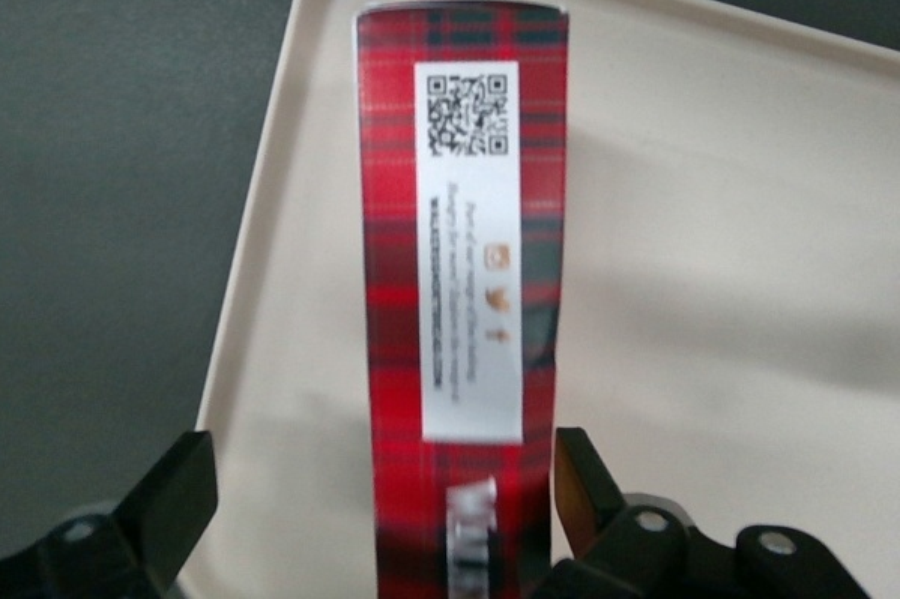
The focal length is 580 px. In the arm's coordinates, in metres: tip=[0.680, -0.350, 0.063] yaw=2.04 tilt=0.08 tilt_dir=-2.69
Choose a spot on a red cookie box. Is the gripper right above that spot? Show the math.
Red cookie box: pixel (460, 285)
Where the gripper would land: (380, 432)
Offset right in the image ≈ 0.020 m
Offset up in the image ≈ 0.050 m
Image right, in the arm's axes = (cos(yaw), sin(yaw)) = (cos(2.04), sin(2.04)) = (-0.452, 0.892)
Image up, in the arm's axes = (-sin(yaw), cos(yaw)) = (-0.892, -0.452)
Move = offset right × image right + offset up × image up = 0.020 × (-0.452, 0.892) + 0.050 × (-0.892, -0.452) = (-0.054, -0.005) m
Goal = tip + move = (0.680, -0.350) + (-0.054, -0.005) = (0.626, -0.355) m
Distance to move = √((-0.054)² + (-0.005)²) = 0.054 m
Lined up (within 0.02 m)? 0.054 ≥ 0.02, so no
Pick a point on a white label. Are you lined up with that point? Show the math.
White label: pixel (468, 246)
Where the gripper would land: (380, 432)
Offset right in the image ≈ 0.021 m
Offset up in the image ≈ 0.057 m
Image right, in the arm's axes = (cos(yaw), sin(yaw)) = (cos(2.04), sin(2.04)) = (-0.452, 0.892)
Image up, in the arm's axes = (-sin(yaw), cos(yaw)) = (-0.892, -0.452)
Move = offset right × image right + offset up × image up = 0.021 × (-0.452, 0.892) + 0.057 × (-0.892, -0.452) = (-0.060, -0.007) m
Goal = tip + move = (0.680, -0.350) + (-0.060, -0.007) = (0.620, -0.357) m
Distance to move = √((-0.060)² + (-0.007)²) = 0.060 m
Lined up (within 0.02 m)? 0.060 ≥ 0.02, so no
